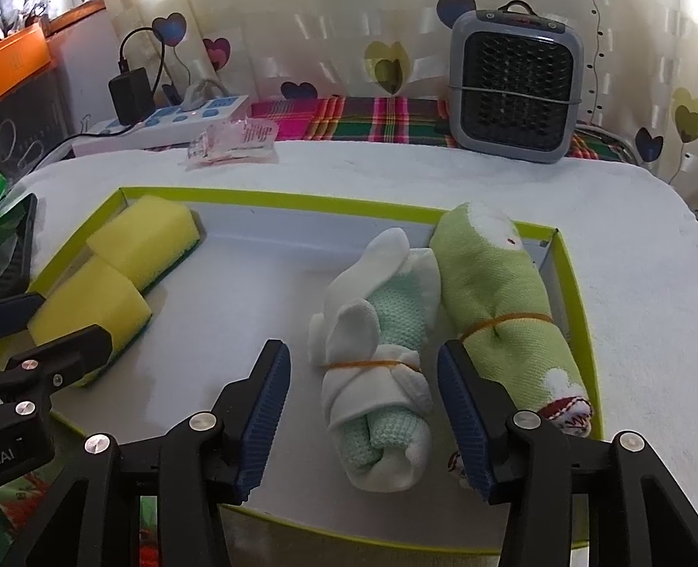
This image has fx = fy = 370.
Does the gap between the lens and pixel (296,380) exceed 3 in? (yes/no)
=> Yes.
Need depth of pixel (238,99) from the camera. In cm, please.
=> 39.1 cm.
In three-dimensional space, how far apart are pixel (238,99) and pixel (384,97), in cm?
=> 17.9 cm.
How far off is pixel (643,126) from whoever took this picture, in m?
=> 0.316 m.
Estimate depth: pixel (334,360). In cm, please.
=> 13.0 cm.
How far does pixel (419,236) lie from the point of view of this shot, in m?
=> 0.188 m.
